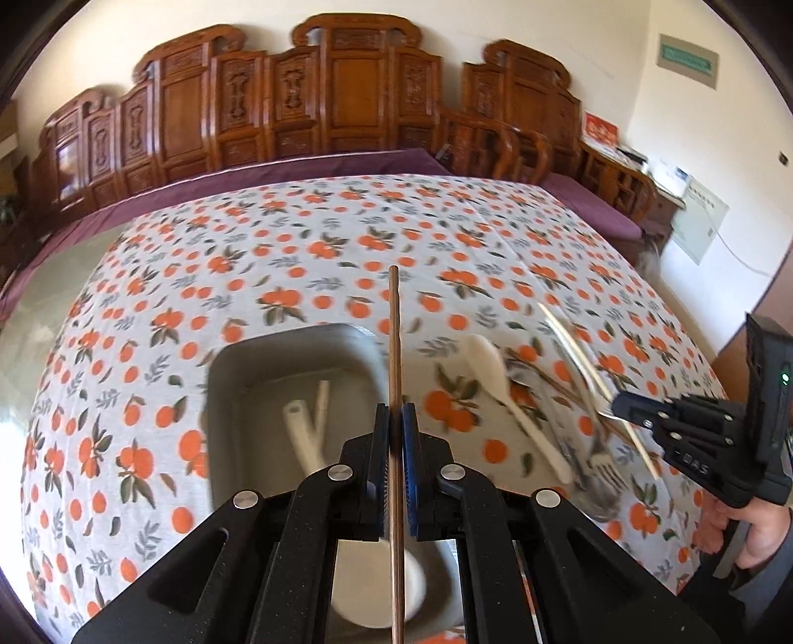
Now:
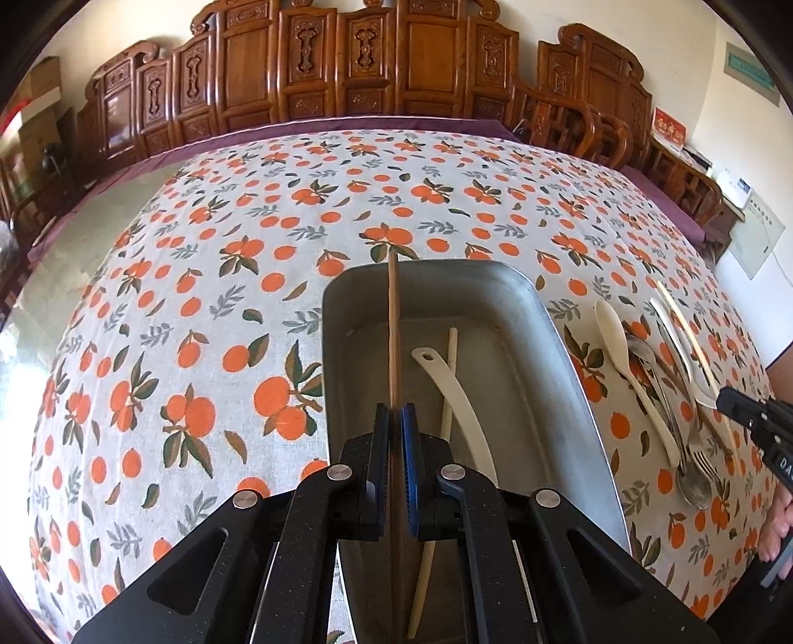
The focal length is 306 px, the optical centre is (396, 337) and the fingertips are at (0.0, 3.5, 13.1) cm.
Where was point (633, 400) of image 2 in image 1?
[513, 424]
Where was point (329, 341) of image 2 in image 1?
[215, 403]
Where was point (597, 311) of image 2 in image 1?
[470, 346]
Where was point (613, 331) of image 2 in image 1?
[487, 362]
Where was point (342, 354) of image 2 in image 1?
[237, 409]
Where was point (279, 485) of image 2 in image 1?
[198, 511]
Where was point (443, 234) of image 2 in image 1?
[329, 290]
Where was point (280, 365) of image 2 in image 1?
[195, 420]
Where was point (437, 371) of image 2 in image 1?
[297, 422]
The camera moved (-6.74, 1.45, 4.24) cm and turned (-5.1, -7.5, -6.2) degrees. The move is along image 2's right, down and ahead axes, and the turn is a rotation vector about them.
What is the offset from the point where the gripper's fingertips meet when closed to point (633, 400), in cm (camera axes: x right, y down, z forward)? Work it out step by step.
In image 1: (513, 424)
Lens distortion: too large to triangulate
Estimated depth ~ 18.4 cm
Right of the camera ~ 18.8 cm
Down from the camera ~ 5.0 cm
Offset = (right, down, depth) - fingertips = (18.8, 5.0, 18.4) - (0.0, 3.5, 13.1) = (18.8, 1.5, 5.3) cm
Would closing now pinch that exact spot? no
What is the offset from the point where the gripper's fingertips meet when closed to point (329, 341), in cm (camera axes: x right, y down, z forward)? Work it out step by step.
In image 1: (215, 403)
Lens distortion: too large to triangulate
Estimated depth ~ 15.3 cm
Right of the camera = (x - centre x) * depth / focal length = (329 - 396) * 15.3 / 306 = -3.4 cm
Down from the camera = (y - centre y) * depth / focal length = (341 - 337) * 15.3 / 306 = 0.2 cm
Offset = (right, down, depth) - fingertips = (-3.4, 0.2, 15.3) - (0.0, 3.5, 13.1) = (-3.4, -3.3, 2.2) cm
Would closing now pinch that exact spot? no
